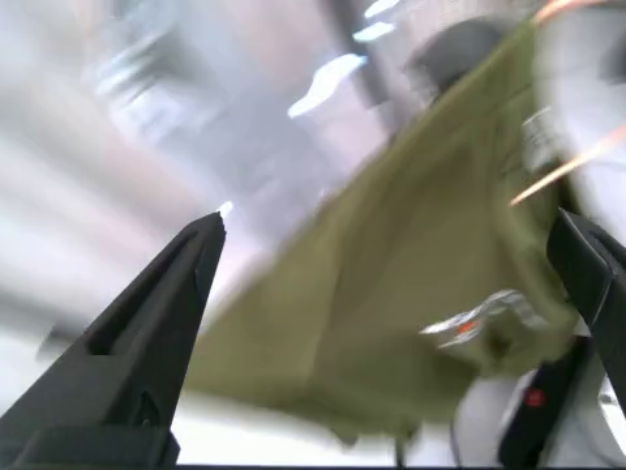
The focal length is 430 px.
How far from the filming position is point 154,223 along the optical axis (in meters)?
1.50

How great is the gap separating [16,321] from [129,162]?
1.820 feet

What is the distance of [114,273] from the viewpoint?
1.46 m

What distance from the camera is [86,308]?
143.0cm

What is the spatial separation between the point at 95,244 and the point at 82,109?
41.2cm

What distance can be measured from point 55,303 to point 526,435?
1333mm

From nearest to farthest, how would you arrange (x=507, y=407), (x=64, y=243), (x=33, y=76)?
(x=507, y=407), (x=33, y=76), (x=64, y=243)

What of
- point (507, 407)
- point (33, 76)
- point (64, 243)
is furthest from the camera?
point (64, 243)

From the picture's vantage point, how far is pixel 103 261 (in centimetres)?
141.7

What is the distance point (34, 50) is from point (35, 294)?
0.67m

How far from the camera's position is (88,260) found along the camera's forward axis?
4.512 ft

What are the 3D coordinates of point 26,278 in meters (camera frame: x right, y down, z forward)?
(-0.804, 0.124, 1.266)

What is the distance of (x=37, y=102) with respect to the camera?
44.33 inches

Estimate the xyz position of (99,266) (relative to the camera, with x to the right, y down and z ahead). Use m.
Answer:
(-0.675, 0.102, 1.412)

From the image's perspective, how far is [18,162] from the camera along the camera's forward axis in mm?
1144

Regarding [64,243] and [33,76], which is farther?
[64,243]

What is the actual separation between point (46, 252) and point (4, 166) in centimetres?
26.6

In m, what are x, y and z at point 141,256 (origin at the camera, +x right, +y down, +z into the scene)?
(-0.574, 0.073, 1.489)

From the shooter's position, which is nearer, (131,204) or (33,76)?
(33,76)

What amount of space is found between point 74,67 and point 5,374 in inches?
35.50

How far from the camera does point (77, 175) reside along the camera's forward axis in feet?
4.13

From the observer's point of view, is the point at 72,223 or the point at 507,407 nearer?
the point at 507,407

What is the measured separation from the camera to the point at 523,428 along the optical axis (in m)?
0.73
